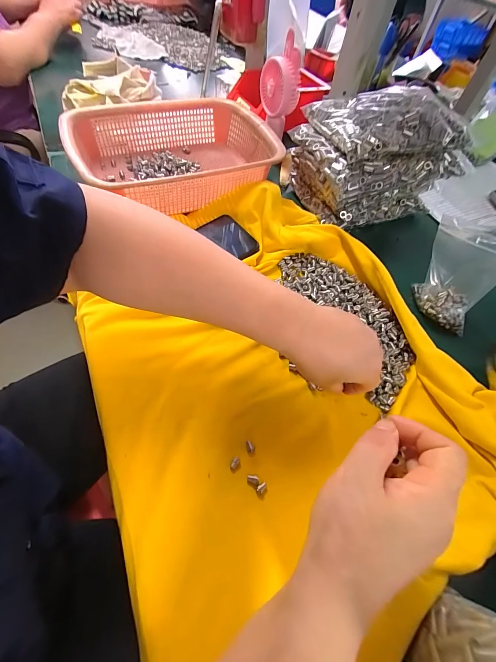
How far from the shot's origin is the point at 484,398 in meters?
0.314

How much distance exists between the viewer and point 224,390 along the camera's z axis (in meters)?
0.301

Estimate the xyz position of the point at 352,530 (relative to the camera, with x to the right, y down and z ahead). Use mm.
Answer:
(53, 102, 149)

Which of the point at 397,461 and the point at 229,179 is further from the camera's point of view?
the point at 229,179

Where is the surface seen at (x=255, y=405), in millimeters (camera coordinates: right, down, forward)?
(7, 76, 297)

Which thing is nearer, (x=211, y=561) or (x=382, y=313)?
(x=211, y=561)

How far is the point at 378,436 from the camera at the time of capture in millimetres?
179

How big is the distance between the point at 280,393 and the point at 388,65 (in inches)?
35.94

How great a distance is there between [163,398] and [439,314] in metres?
0.352

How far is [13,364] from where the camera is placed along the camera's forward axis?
0.599m

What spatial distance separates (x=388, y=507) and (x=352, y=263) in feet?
1.094

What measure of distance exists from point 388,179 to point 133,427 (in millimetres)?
443

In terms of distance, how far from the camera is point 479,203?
551 millimetres

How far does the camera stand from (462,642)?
0.584ft

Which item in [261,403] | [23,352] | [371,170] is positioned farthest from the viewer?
[23,352]

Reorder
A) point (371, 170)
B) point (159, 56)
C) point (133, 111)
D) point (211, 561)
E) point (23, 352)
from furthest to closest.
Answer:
point (159, 56), point (23, 352), point (133, 111), point (371, 170), point (211, 561)

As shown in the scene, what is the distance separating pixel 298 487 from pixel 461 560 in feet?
0.422

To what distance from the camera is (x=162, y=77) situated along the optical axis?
838 millimetres

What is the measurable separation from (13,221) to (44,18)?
955mm

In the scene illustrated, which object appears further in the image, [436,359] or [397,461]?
[436,359]

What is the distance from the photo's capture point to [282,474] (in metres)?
0.268

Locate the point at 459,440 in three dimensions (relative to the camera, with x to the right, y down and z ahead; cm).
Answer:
(21.6, 11.1, 29.7)

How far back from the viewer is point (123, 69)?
0.582m
